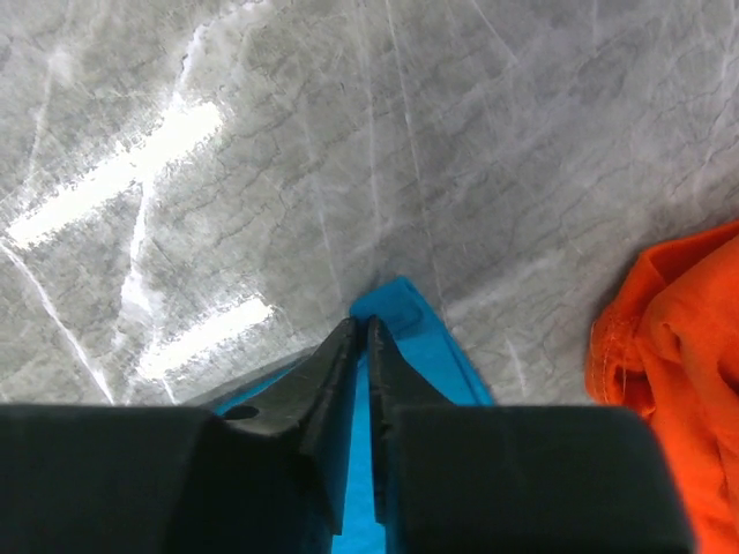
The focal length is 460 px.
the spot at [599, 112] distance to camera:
13.1 centimetres
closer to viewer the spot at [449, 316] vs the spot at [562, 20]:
the spot at [562, 20]
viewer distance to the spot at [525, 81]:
12.5 centimetres
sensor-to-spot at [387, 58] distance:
11.9 centimetres
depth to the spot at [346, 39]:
11.6 centimetres
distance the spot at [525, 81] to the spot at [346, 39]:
5.0 centimetres
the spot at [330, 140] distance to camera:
12.6 centimetres
